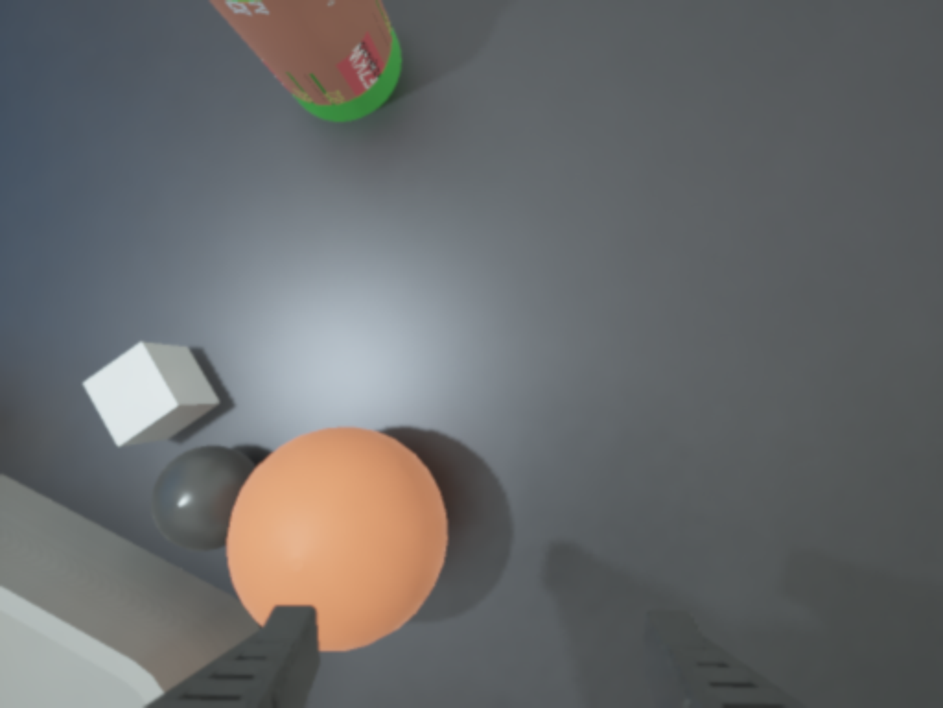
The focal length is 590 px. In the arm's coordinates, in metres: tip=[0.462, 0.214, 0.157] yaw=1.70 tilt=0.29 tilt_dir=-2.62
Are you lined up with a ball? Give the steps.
Ball: at (339, 533)
Going straight down, the gripper lands at: (512, 520)
Gap right in the image ≈ -0.045 m
Gap up in the image ≈ 0.010 m, ignoring height (the point only appears below the landing spot because of the viewpoint)
Image right, in the arm's axes = (cos(yaw), sin(yaw)) = (cos(1.70), sin(1.70)) = (-0.129, 0.992)
Image up, in the arm's axes = (-sin(yaw), cos(yaw)) = (-0.992, -0.129)
Move = gap right × image right + gap up × image up = -0.045 × (-0.129, 0.992) + 0.010 × (-0.992, -0.129) = (-0.004, -0.046) m
Goal = tip + move = (0.462, 0.214) + (-0.004, -0.046) = (0.458, 0.168) m
Length of the move = √((-0.004)² + (-0.046)²) = 0.046 m
Lined up (within 0.02 m)? 0.046 ≥ 0.02, so no
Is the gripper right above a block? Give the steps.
Block: at (150, 393)
Going straight down, the gripper lands at: (512, 520)
Gap right in the image ≈ -0.136 m
Gap up in the image ≈ 0.049 m
Image right, in the arm's axes = (cos(yaw), sin(yaw)) = (cos(1.70), sin(1.70)) = (-0.129, 0.992)
Image up, in the arm's axes = (-sin(yaw), cos(yaw)) = (-0.992, -0.129)
Move = gap right × image right + gap up × image up = -0.136 × (-0.129, 0.992) + 0.049 × (-0.992, -0.129) = (-0.031, -0.141) m
Goal = tip + move = (0.462, 0.214) + (-0.031, -0.141) = (0.431, 0.073) m
Length of the move = √((-0.031)² + (-0.141)²) = 0.144 m
Lined up (within 0.02 m)? 0.144 ≥ 0.02, so no
